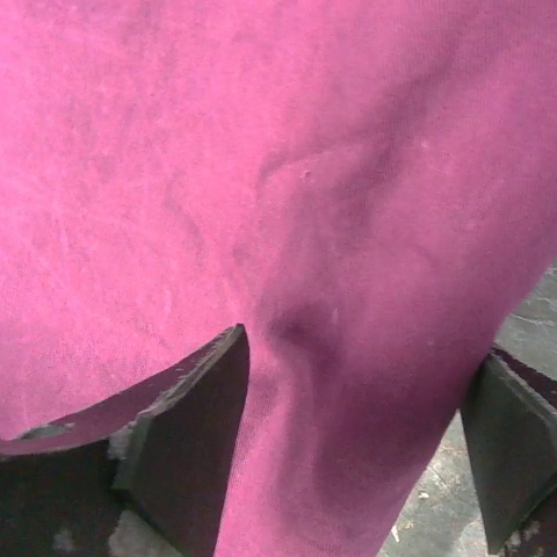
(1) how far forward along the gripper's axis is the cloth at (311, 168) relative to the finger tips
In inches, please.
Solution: 2.0
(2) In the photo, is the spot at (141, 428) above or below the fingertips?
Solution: below
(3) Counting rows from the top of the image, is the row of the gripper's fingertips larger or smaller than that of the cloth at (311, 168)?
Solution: larger
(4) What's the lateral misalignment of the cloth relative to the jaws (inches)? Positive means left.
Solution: 0.5
